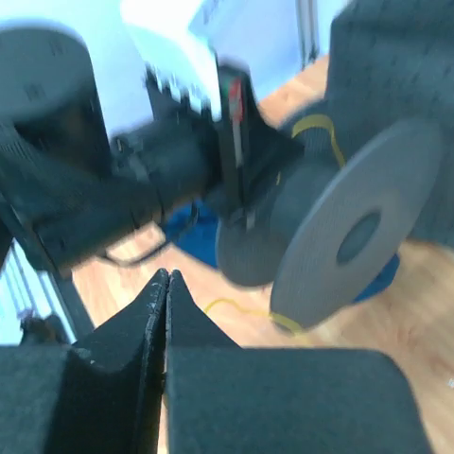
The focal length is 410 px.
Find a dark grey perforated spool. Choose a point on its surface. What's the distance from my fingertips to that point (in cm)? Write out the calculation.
Where the fingertips would meet: at (168, 278), depth ≈ 14.9 cm
Dark grey perforated spool: at (342, 246), depth ≈ 32.6 cm
Forward = object depth - fingertip depth = 32.6 - 14.9 = 17.7 cm
Right of the fingertips ≈ 13.3 cm
Down from the fingertips ≈ -0.2 cm
Total distance = sqrt(forward^2 + right^2 + down^2) = sqrt(17.7^2 + 13.3^2 + (-0.2)^2) = 22.1 cm
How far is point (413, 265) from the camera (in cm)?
56.9
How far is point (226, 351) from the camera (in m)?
0.033
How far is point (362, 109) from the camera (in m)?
0.404
